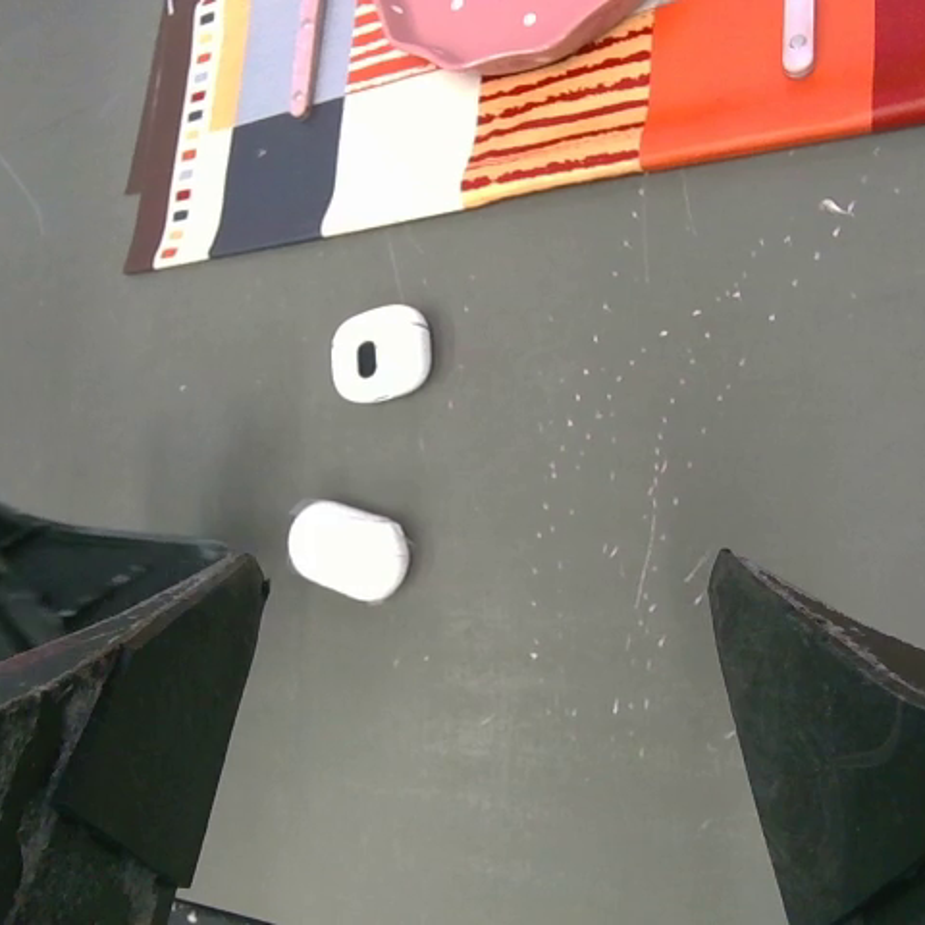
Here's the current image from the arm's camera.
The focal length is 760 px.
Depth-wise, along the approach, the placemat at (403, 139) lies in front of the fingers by 31.7 centimeters.
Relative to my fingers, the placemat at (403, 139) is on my left.
